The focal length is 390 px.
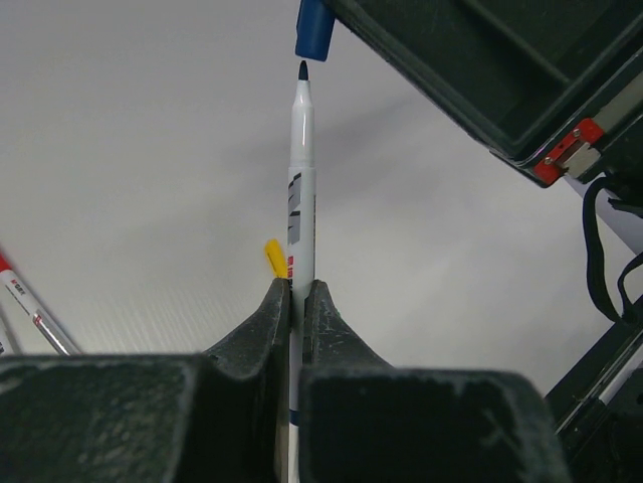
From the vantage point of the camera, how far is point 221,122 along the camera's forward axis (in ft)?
1.407

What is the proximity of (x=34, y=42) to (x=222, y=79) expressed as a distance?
0.192 meters

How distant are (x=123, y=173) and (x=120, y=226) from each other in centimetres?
5.7

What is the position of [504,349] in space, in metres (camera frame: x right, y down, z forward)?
(0.187, 0.107, 0.396)

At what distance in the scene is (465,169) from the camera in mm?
513

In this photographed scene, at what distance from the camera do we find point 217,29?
1.642ft

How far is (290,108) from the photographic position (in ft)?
1.544

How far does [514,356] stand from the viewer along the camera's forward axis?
1.298 feet

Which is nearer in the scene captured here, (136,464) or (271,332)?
(136,464)

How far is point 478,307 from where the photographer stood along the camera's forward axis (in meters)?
0.412

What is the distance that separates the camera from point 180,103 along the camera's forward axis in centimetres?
42.5

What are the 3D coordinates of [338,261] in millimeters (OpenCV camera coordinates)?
(17, 17, 388)

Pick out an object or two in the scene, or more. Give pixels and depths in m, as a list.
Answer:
- blue cap (313, 18): 0.120 m

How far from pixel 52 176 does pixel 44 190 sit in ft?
0.052

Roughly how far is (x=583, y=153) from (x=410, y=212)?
1.103 ft

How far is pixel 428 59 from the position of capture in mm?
115

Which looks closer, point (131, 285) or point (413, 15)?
point (413, 15)
